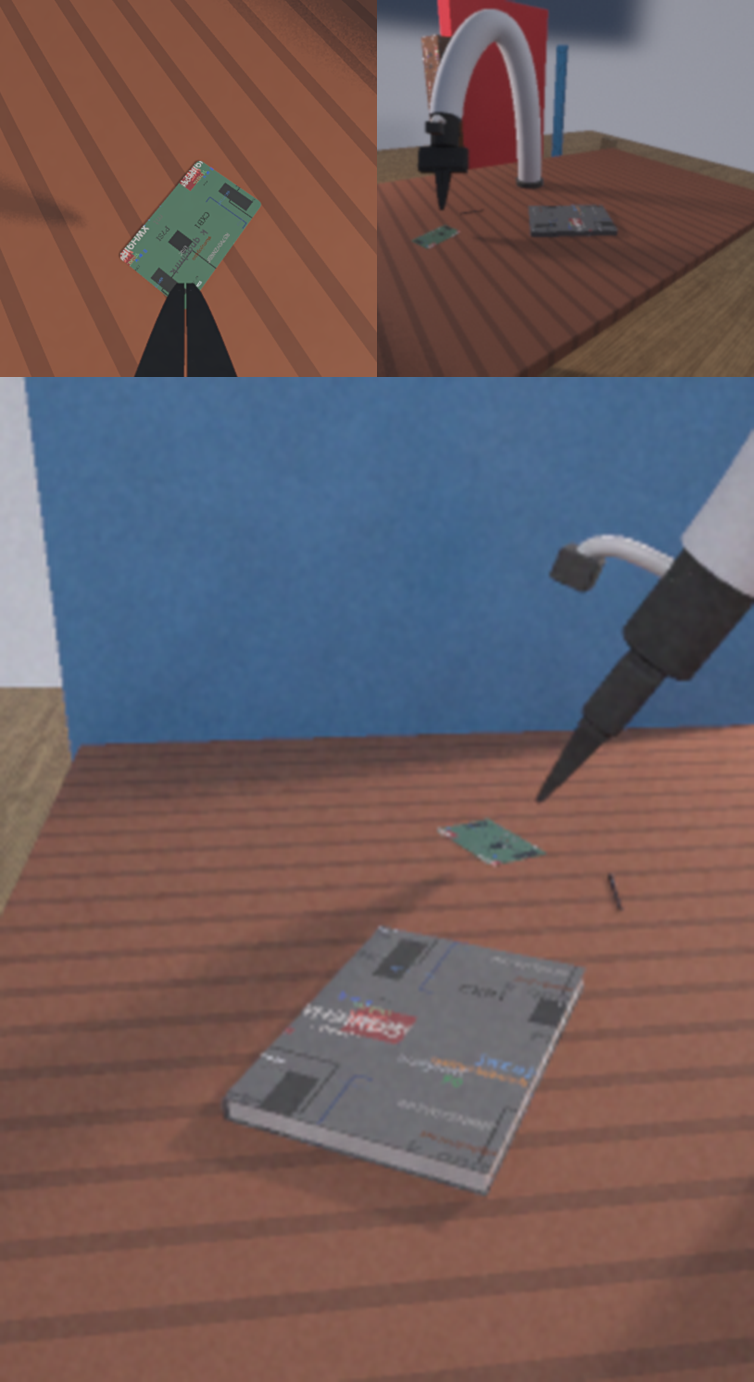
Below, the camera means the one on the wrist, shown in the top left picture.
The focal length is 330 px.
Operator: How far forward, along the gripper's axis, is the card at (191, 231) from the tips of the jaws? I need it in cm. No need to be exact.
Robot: 6
